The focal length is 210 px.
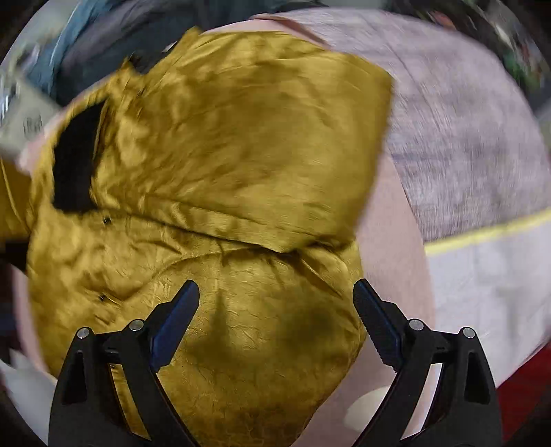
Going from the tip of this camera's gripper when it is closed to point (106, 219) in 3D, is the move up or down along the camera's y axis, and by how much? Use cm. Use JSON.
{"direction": "up", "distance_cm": 4.4}

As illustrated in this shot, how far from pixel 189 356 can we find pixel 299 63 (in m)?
0.304

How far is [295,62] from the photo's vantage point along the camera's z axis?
0.170m

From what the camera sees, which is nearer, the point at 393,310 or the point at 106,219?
the point at 393,310

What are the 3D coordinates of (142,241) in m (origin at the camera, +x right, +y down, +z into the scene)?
(-0.136, 0.017, 0.188)

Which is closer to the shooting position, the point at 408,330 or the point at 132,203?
the point at 408,330

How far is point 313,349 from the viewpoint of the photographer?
148 mm

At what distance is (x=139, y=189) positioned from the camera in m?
0.192

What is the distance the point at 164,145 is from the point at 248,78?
0.381 feet

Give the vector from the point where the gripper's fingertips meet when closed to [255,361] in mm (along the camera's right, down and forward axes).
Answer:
(-17, 78, 21)

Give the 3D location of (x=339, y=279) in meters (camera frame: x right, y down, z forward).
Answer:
(0.050, 0.042, 0.155)

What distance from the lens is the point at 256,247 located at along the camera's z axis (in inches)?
6.77

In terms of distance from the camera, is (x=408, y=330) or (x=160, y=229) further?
(x=160, y=229)

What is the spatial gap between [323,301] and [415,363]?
0.361ft

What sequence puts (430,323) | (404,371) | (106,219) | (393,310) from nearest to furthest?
1. (404,371)
2. (393,310)
3. (430,323)
4. (106,219)

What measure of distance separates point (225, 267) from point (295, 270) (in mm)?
58

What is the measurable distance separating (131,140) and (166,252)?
15.8 cm

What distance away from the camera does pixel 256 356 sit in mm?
151

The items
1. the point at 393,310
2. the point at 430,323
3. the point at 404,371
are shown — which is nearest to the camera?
the point at 404,371

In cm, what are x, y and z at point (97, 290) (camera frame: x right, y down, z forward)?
(-21.4, 7.8, 18.0)

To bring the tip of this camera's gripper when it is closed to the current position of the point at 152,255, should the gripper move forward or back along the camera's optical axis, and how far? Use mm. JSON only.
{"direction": "forward", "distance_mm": 54}

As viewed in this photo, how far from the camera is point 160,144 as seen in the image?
20.0 centimetres

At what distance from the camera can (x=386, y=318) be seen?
74 millimetres

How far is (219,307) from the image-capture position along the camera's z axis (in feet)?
0.535

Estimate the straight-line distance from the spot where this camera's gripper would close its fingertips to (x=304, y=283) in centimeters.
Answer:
4.0

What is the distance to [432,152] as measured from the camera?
163 millimetres

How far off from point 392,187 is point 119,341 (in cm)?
22.7
